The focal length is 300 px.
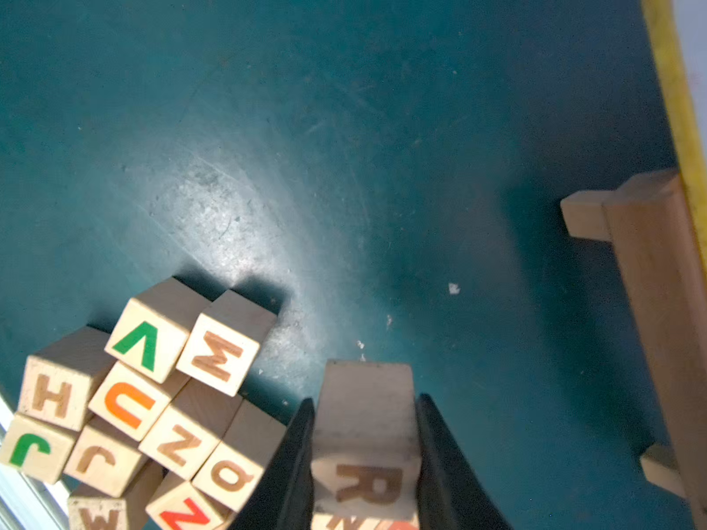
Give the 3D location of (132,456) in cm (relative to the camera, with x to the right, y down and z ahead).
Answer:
(-10.6, 8.6, 14.7)

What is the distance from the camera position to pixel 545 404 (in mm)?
175

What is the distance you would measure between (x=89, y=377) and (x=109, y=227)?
6.8 centimetres

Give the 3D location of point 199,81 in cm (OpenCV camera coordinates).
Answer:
(-7.3, -8.1, 13.9)

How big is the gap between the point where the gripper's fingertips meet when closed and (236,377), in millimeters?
72

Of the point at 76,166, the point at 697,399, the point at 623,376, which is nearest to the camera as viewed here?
the point at 697,399

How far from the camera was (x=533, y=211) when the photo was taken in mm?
151

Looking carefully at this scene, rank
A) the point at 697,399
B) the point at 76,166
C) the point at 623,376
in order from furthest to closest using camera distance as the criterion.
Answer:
the point at 623,376
the point at 76,166
the point at 697,399

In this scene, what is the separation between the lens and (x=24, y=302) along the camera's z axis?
0.536ft

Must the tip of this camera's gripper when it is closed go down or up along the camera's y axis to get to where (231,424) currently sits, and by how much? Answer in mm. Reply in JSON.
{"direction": "down", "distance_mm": 28}

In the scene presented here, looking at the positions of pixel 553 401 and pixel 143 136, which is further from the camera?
pixel 553 401

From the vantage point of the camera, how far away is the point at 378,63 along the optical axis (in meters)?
0.137

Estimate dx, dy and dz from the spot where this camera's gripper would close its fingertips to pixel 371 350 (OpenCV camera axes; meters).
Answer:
(0.004, -0.004, 0.072)

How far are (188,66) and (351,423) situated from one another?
0.159 metres

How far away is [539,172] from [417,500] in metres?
0.144

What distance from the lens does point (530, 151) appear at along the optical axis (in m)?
0.145

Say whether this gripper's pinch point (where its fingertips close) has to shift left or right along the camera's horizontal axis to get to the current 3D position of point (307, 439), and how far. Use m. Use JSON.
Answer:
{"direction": "left", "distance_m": 0.018}

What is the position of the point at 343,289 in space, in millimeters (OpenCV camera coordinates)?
(-5, 12, 161)

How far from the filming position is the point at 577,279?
159 mm

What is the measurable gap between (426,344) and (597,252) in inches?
3.97

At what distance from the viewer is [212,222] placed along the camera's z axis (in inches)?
6.04

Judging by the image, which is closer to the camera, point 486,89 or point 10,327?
point 486,89

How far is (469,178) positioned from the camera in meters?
0.148

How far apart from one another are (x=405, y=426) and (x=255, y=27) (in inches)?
6.45

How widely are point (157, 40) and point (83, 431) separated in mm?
175

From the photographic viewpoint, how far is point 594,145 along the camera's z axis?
0.145 meters
